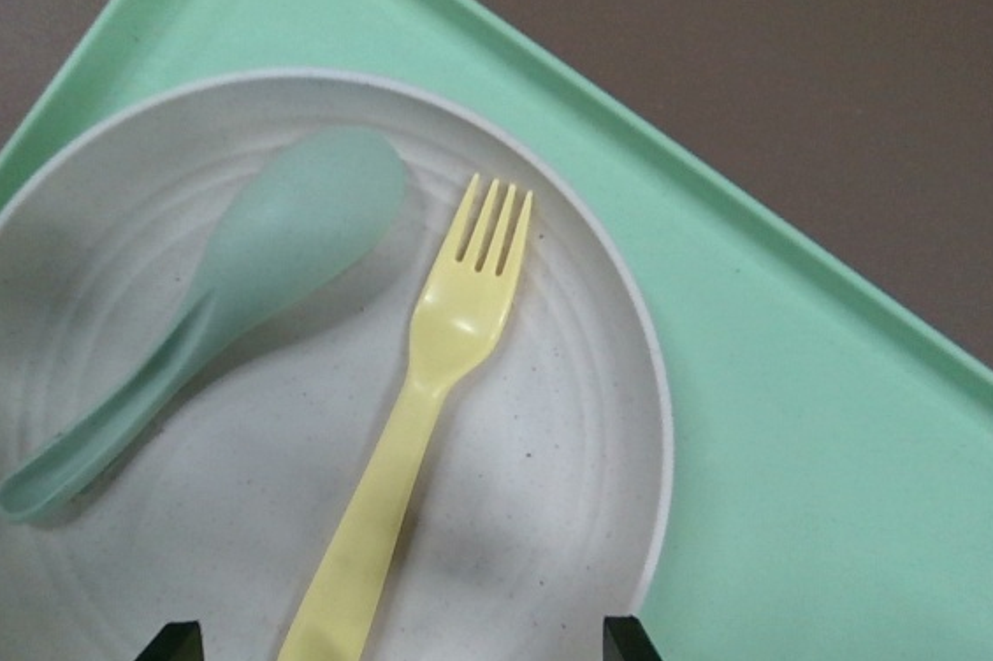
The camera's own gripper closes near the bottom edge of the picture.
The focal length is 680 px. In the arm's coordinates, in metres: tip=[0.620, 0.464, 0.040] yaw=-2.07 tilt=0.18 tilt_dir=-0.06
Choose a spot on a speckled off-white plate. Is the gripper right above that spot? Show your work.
Speckled off-white plate: pixel (542, 493)
Where the gripper would land: (420, 602)
Error right in the image ≈ 0.036 m
Error up in the image ≈ 0.031 m
Image right, in the arm's axes = (cos(yaw), sin(yaw)) = (cos(-2.07), sin(-2.07)) = (-0.479, -0.878)
Image up, in the arm's axes = (-sin(yaw), cos(yaw)) = (0.878, -0.479)
Move = error right × image right + error up × image up = 0.036 × (-0.479, -0.878) + 0.031 × (0.878, -0.479) = (0.010, -0.046) m
Goal = tip + move = (0.620, 0.464) + (0.010, -0.046) = (0.630, 0.418) m
Distance to move = √(0.010² + (-0.046)²) = 0.047 m
Lined up (within 0.02 m)? 0.047 ≥ 0.02, so no
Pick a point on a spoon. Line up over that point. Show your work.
Spoon: pixel (318, 206)
Where the gripper would land: (420, 602)
Error right in the image ≈ -0.023 m
Error up in the image ≈ 0.108 m
Image right, in the arm's axes = (cos(yaw), sin(yaw)) = (cos(-2.07), sin(-2.07)) = (-0.479, -0.878)
Image up, in the arm's axes = (-sin(yaw), cos(yaw)) = (0.878, -0.479)
Move = error right × image right + error up × image up = -0.023 × (-0.479, -0.878) + 0.108 × (0.878, -0.479) = (0.106, -0.032) m
Goal = tip + move = (0.620, 0.464) + (0.106, -0.032) = (0.726, 0.432) m
Distance to move = √(0.106² + (-0.032)²) = 0.111 m
Lined up to begin with (within 0.02 m)? 0.111 ≥ 0.02, so no
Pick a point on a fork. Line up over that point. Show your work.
Fork: pixel (459, 315)
Where the gripper would land: (420, 602)
Error right in the image ≈ 0.014 m
Error up in the image ≈ 0.081 m
Image right, in the arm's axes = (cos(yaw), sin(yaw)) = (cos(-2.07), sin(-2.07)) = (-0.479, -0.878)
Image up, in the arm's axes = (-sin(yaw), cos(yaw)) = (0.878, -0.479)
Move = error right × image right + error up × image up = 0.014 × (-0.479, -0.878) + 0.081 × (0.878, -0.479) = (0.064, -0.051) m
Goal = tip + move = (0.620, 0.464) + (0.064, -0.051) = (0.684, 0.413) m
Distance to move = √(0.064² + (-0.051)²) = 0.082 m
Lined up to begin with (within 0.02 m)? 0.082 ≥ 0.02, so no
